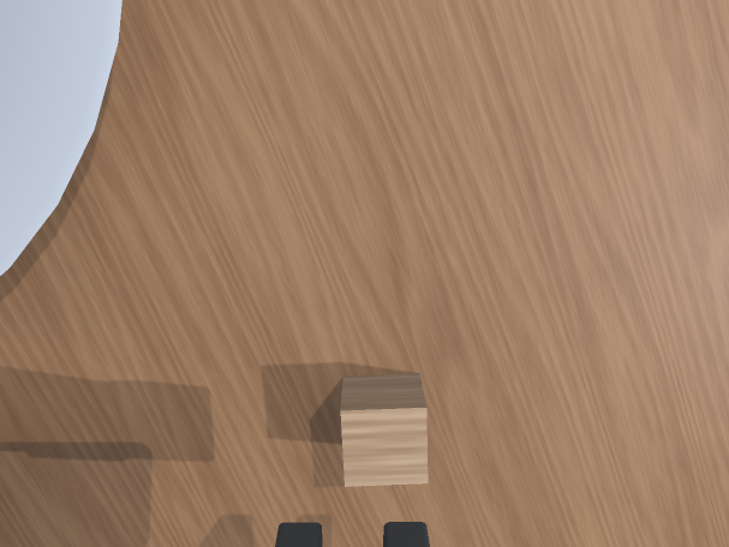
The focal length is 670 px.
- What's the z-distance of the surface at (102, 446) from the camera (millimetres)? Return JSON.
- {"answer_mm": 205}
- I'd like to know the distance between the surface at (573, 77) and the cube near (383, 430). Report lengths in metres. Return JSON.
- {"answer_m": 0.106}
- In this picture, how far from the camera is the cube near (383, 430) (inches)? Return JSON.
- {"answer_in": 7.0}
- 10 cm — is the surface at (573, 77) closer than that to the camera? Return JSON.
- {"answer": false}
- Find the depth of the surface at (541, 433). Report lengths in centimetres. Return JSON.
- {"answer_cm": 20.4}
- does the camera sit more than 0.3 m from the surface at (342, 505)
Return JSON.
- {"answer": false}
